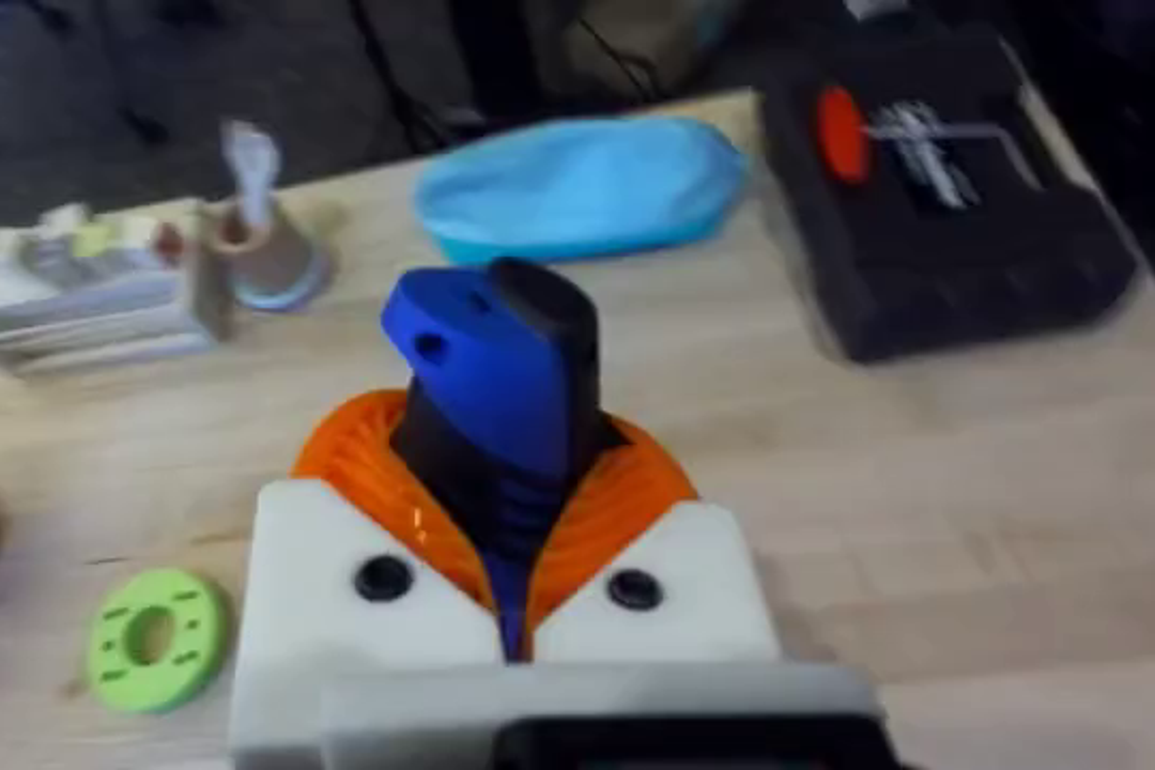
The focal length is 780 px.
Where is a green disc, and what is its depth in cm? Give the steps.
Position in the image: (146, 681)
Edges: (143, 710), (171, 570)
Apparent size = √((171 - 143)² + (710 - 570)²) = 143 px
Real size ≈ 8.5 cm
Depth = focal length · real size / apparent size = 780 · 8.5 / 143 = 46.4 cm
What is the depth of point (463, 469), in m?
0.165
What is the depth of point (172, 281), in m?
0.593
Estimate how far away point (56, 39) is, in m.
2.452
